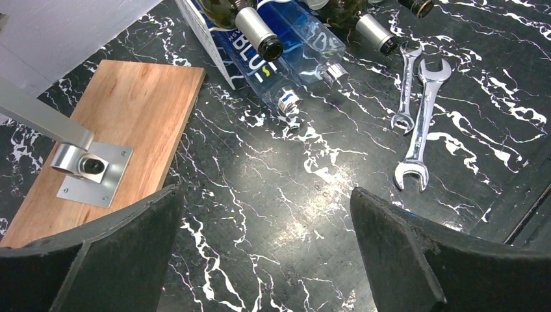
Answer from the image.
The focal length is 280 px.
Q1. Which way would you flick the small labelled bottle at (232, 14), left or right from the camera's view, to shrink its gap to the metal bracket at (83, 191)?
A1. Left

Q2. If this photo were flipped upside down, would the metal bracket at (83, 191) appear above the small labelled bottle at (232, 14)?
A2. Yes

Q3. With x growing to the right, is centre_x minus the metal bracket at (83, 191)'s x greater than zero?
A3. Yes

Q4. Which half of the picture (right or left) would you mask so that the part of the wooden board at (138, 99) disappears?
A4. Left

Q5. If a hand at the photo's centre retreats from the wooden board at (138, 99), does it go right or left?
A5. Right

